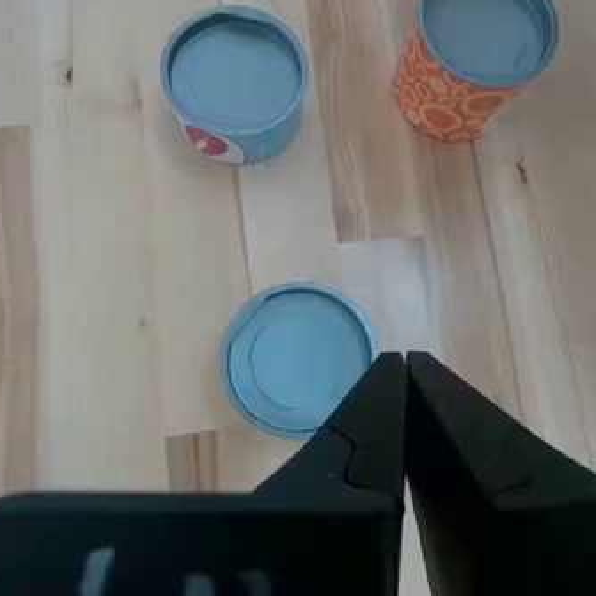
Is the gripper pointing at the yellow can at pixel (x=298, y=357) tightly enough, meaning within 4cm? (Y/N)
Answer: N
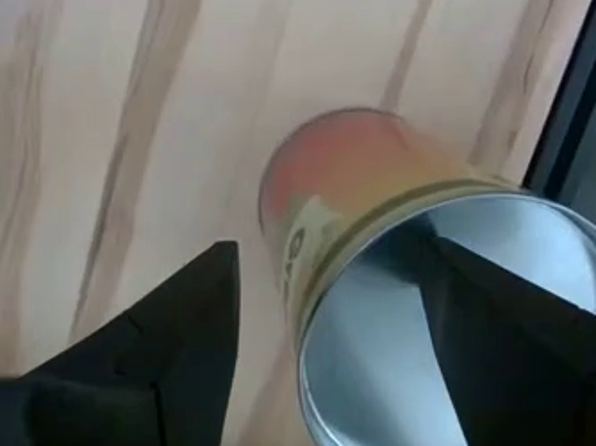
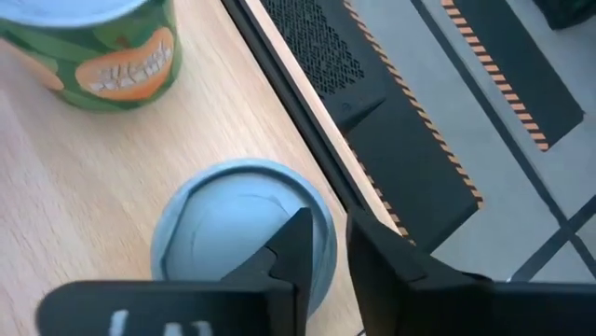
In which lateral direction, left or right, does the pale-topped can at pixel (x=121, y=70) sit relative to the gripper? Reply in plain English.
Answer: I'm going with left.
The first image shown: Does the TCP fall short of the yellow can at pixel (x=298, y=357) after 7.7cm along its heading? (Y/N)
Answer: Y
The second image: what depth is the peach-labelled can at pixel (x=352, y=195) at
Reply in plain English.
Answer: Maybe 12cm.
